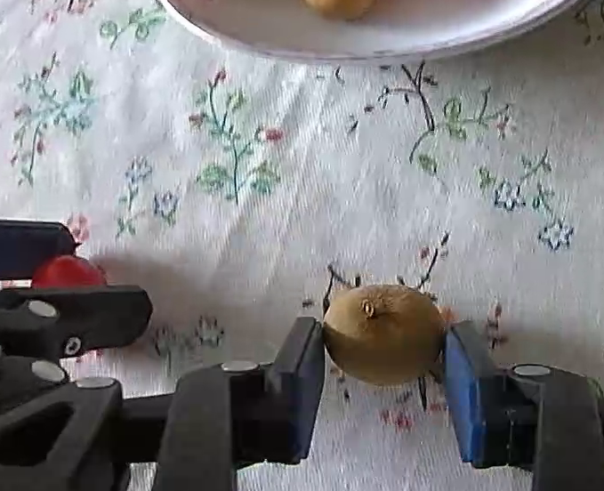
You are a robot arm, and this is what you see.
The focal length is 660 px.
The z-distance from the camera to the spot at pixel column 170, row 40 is 24.6 cm.
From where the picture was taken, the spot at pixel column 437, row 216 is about 19.3 cm away.
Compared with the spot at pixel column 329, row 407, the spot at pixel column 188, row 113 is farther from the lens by 5.2 cm.
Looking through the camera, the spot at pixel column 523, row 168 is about 19.1 cm away.
